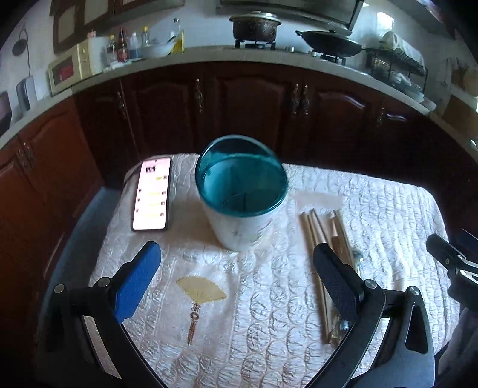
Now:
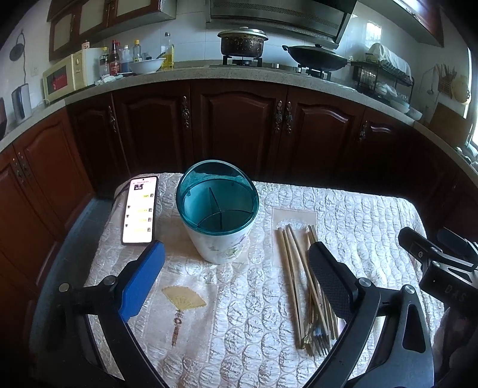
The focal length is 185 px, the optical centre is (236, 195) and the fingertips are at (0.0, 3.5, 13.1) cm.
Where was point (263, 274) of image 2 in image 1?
[288, 263]
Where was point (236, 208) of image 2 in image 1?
[262, 188]
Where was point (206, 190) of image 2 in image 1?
[228, 169]
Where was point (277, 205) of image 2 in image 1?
[301, 188]
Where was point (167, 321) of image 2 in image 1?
[182, 316]
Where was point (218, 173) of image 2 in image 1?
[240, 151]
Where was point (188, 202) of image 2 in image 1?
[208, 181]
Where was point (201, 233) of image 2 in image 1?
[224, 214]
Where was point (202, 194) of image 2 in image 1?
[223, 173]
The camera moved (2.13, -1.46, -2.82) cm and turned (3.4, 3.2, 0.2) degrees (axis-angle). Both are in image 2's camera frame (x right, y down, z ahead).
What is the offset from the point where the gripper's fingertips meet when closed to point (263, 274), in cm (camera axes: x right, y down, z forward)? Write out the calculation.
Same point in image 1: (288, 263)
Lens distortion: too large to triangulate
Depth ~ 29.5 cm
Right of the camera ~ 4.6 cm
Down from the camera ~ 13.7 cm
From the fingertips = (right, down, depth) - fingertips = (4.6, 13.7, 29.5) - (0.0, 3.5, 13.1) = (4.6, 10.2, 16.4) cm
Between the fingers? no
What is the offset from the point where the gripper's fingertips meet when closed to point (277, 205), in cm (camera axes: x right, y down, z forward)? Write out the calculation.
Same point in image 1: (301, 188)
Lens distortion: too large to triangulate
Depth ~ 38.5 cm
Right of the camera = (x - centre x) * depth / focal length = (277 - 236) * 38.5 / 185 = 8.5 cm
Down from the camera = (y - centre y) * depth / focal length = (205 - 195) * 38.5 / 185 = 2.1 cm
From the fingertips = (right, down, depth) - fingertips = (8.5, 2.1, 38.5) - (0.0, 3.5, 13.1) = (8.5, -1.4, 25.4) cm
Between the fingers? no
